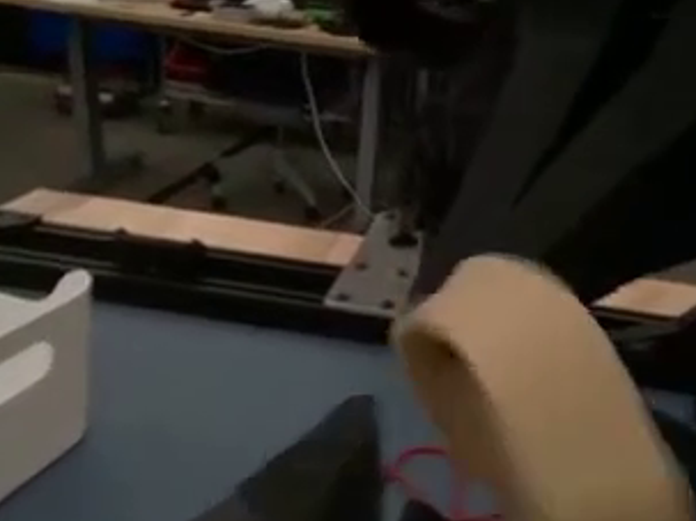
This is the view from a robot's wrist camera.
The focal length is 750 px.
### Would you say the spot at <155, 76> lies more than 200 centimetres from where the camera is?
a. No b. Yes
b

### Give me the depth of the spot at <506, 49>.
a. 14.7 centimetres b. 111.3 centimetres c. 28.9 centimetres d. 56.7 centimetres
a

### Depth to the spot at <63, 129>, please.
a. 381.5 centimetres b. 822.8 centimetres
a

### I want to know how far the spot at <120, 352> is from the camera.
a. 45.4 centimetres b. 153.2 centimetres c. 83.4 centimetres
a

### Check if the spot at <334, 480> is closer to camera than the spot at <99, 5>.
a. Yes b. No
a

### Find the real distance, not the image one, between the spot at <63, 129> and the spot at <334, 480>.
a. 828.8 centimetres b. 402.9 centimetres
b

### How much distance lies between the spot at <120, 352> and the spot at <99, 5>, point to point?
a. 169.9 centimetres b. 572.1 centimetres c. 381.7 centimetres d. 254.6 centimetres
d

